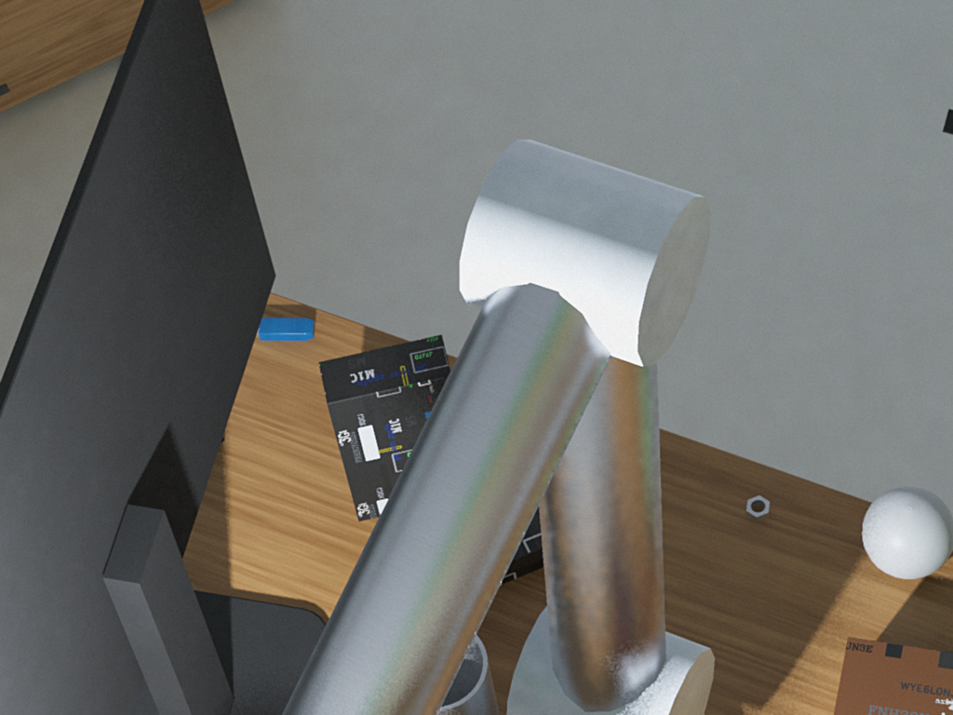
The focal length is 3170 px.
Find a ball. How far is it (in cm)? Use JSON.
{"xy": [908, 532], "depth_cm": 223.6}
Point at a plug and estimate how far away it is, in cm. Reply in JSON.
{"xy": [286, 329], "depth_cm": 245.0}
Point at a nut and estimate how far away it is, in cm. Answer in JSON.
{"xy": [756, 503], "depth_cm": 232.9}
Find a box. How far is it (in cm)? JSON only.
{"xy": [382, 412], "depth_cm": 224.6}
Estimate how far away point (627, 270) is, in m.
1.70
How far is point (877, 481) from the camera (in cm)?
326.7
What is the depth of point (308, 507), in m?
2.37
